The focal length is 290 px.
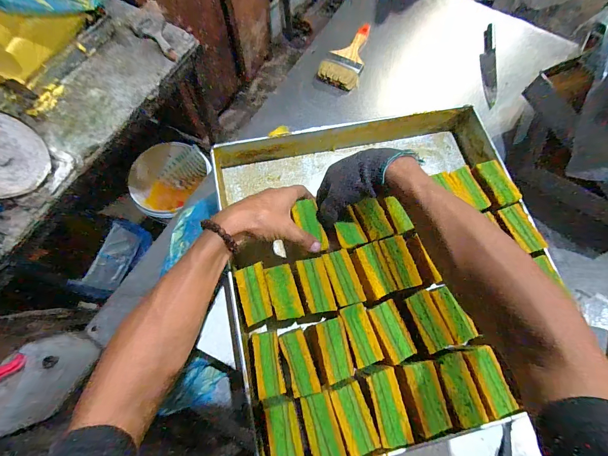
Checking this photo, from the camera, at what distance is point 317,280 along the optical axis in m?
0.38

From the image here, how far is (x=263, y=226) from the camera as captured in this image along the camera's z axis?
1.082 feet

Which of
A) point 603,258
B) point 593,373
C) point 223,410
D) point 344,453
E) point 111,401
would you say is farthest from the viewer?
point 603,258

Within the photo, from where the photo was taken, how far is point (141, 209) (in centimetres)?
109.2

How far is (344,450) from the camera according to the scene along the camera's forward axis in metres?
0.33

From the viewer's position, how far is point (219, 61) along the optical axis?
1260mm

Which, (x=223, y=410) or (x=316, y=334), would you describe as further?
(x=223, y=410)

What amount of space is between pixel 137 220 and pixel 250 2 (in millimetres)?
1011

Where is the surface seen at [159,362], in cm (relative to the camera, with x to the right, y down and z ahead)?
(-13.5, 12.6, 27.4)

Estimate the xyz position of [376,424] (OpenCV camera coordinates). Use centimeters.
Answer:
(8.4, 22.6, 33.5)

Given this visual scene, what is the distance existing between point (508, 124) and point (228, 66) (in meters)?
1.14

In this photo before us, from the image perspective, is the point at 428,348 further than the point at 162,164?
No

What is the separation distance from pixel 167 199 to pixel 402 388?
1.18 metres

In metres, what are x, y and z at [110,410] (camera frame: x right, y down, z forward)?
(-0.163, 0.154, 0.246)

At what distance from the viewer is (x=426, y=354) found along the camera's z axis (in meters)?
0.36

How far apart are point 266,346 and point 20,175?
0.70m

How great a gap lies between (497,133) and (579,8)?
708 millimetres

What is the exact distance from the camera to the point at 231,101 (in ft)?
4.67

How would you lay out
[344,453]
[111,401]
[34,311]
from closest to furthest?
[111,401] < [344,453] < [34,311]

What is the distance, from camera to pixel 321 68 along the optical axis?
68.2 cm

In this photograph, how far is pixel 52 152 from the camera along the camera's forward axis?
700 millimetres

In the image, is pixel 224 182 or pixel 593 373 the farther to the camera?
pixel 224 182

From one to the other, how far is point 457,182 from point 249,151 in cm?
32.3
